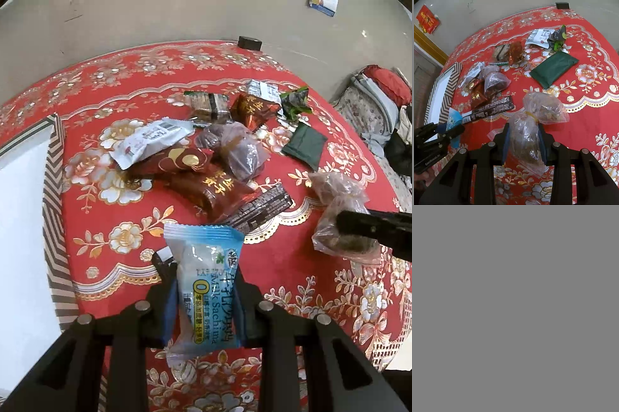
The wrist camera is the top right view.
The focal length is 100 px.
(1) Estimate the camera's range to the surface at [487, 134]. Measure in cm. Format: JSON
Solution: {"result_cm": 17.7}
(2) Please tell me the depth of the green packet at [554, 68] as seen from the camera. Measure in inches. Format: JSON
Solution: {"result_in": 6.4}
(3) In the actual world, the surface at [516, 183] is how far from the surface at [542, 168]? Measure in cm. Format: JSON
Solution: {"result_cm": 5.7}
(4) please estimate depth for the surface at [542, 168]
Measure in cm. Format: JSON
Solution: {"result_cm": 11.4}
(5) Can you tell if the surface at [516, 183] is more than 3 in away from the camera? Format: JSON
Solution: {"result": true}
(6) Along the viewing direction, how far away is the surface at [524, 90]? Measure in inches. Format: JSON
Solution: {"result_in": 7.1}
